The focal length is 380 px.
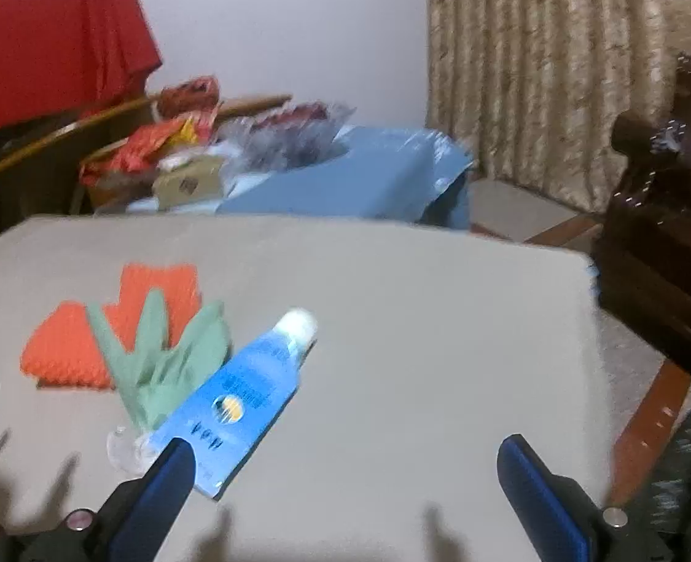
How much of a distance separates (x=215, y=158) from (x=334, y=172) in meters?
0.20

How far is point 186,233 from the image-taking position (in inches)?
18.47

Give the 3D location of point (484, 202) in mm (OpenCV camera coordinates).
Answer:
(693, -409, 1794)

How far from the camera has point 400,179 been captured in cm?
60.7

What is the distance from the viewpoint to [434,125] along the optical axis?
7.807 ft

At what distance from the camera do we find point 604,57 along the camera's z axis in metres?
1.29

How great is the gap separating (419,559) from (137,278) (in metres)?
0.29

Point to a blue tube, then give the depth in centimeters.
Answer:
(247,396), 21.2 centimeters

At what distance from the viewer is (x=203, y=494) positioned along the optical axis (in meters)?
0.17

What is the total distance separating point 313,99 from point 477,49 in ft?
3.37

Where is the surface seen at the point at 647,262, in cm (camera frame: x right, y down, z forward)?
(88.1, -8.9, 84.8)

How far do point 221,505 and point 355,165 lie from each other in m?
0.60

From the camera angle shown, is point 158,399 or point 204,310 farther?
point 204,310

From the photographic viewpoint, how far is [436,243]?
386 millimetres

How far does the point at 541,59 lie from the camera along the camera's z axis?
5.168 feet

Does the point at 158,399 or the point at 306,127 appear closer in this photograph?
the point at 158,399

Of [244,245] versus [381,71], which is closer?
[244,245]

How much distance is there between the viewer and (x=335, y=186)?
0.57m
